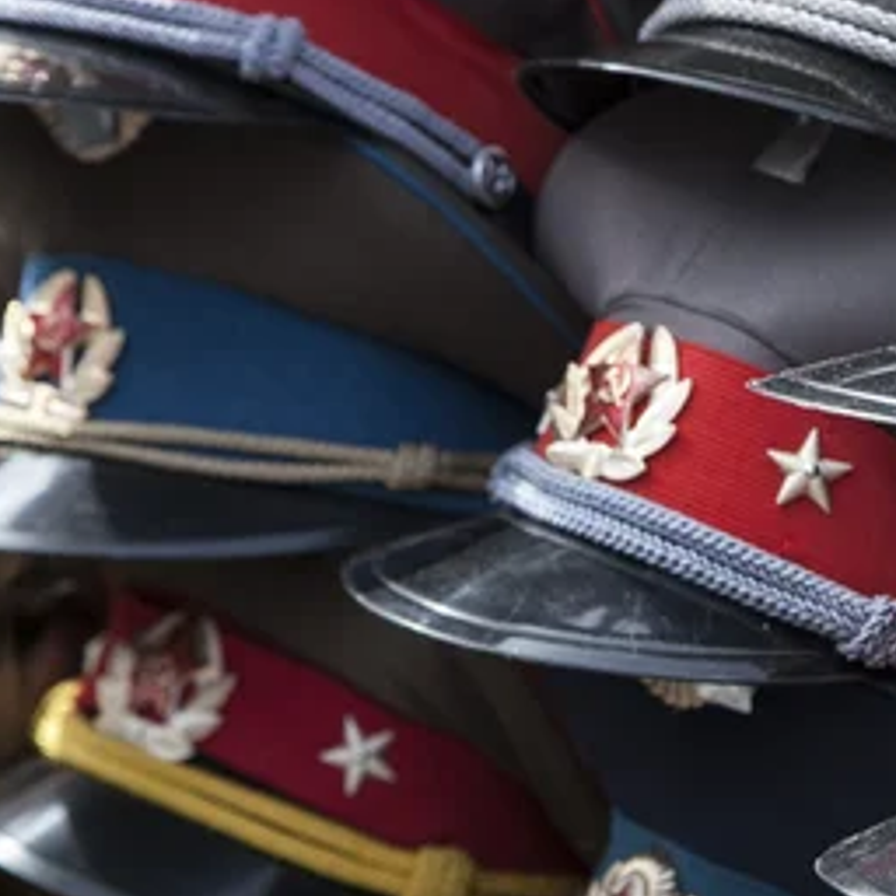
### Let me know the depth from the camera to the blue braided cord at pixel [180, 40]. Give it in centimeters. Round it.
Roughly 122 centimeters.

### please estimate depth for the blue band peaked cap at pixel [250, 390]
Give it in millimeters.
Around 1274 millimeters.

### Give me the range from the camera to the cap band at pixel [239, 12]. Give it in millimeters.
1229 millimeters from the camera.

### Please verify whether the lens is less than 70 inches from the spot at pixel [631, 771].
yes

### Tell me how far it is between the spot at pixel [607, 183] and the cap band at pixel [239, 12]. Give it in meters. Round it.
Looks like 0.13 meters.

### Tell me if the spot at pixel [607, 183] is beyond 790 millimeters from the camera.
yes

